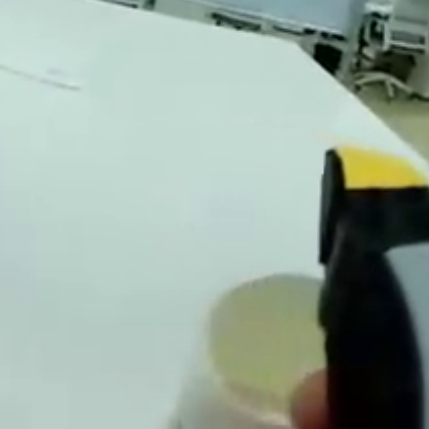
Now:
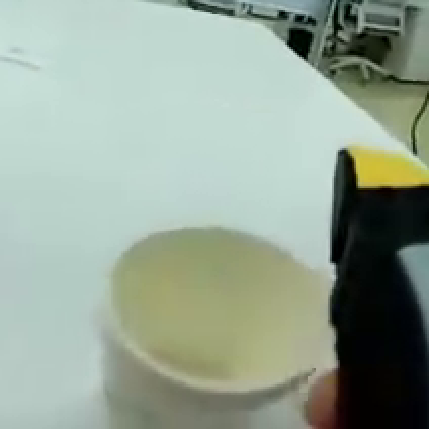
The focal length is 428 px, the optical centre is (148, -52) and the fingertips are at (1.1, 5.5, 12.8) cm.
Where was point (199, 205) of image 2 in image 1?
[220, 226]
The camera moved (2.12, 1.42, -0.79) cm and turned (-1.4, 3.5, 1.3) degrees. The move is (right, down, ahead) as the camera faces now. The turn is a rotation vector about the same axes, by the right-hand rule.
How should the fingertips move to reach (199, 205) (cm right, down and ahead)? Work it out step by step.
In image 1: (220, 226)
Lens distortion: too large to triangulate
Depth by eye: about 27.7 cm
Right of the camera: about 3.8 cm
Down from the camera: about 19.3 cm
Offset = (right, down, depth) - fingertips = (3.8, 19.3, 27.7) - (1.1, 5.5, 12.8) = (2.7, 13.8, 14.9) cm
Between the fingers? no
